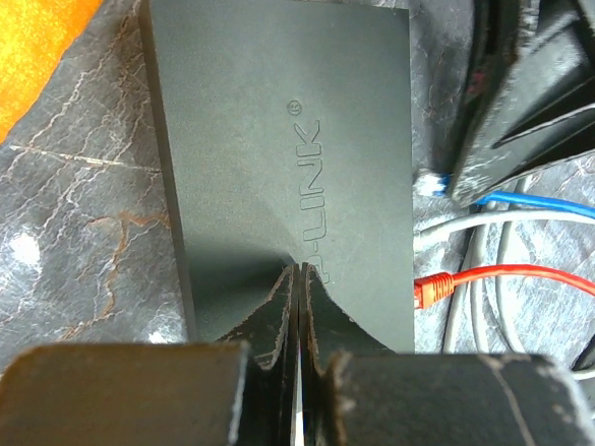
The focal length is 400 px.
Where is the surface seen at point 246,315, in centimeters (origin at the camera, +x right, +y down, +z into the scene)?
(-1.9, 3.4, 14.7)

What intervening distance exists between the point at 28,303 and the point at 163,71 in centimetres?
9.2

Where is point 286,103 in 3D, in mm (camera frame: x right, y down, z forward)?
(-4, -42, 141)

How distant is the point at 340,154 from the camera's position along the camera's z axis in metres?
0.154

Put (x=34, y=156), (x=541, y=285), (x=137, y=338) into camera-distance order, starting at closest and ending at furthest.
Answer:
(x=34, y=156) < (x=137, y=338) < (x=541, y=285)

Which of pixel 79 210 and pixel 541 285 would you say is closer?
pixel 79 210

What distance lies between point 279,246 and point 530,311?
217 millimetres

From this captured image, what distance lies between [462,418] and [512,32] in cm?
15.3

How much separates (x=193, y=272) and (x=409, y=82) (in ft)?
0.371

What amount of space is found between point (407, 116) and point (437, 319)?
127 millimetres

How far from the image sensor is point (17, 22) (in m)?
0.109

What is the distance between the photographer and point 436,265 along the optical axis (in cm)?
22.3

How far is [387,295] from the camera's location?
176 mm

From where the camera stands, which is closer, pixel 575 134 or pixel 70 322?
pixel 70 322

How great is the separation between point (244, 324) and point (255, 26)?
3.81 inches

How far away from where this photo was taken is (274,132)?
5.54 inches

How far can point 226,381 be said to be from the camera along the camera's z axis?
3.2 cm

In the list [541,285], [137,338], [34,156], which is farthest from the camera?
[541,285]

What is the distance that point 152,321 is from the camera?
0.517ft

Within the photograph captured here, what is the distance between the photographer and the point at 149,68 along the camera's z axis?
5.34 inches

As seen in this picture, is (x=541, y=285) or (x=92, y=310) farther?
(x=541, y=285)

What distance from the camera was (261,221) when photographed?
0.473 ft

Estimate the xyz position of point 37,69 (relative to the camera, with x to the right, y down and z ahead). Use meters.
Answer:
(-0.079, -0.046, 0.121)
